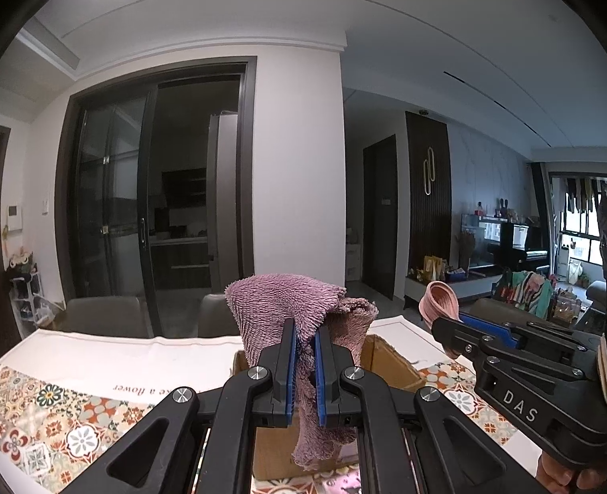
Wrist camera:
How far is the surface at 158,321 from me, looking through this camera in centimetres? 146 cm
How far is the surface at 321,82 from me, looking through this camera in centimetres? 140 cm
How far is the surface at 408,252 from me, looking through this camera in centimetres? 257 cm
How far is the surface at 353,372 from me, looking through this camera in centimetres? 7 cm
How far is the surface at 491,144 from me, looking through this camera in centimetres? 267 cm
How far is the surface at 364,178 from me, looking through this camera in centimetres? 358 cm
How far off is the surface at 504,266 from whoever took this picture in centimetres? 278 cm
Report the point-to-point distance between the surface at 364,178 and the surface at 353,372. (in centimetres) 378 cm
